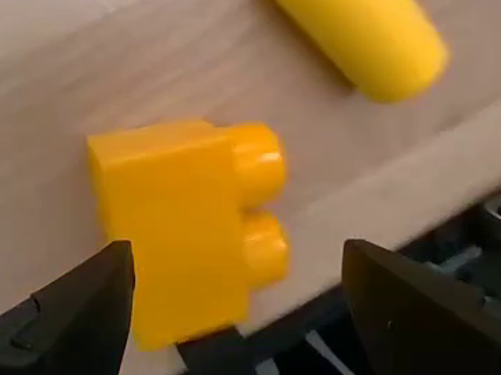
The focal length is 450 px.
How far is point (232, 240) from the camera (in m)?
0.13
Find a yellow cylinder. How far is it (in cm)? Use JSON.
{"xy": [355, 13], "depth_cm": 12.9}
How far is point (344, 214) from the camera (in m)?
0.19
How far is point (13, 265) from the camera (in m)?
0.15
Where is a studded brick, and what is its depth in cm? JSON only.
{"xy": [187, 225], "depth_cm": 12.6}
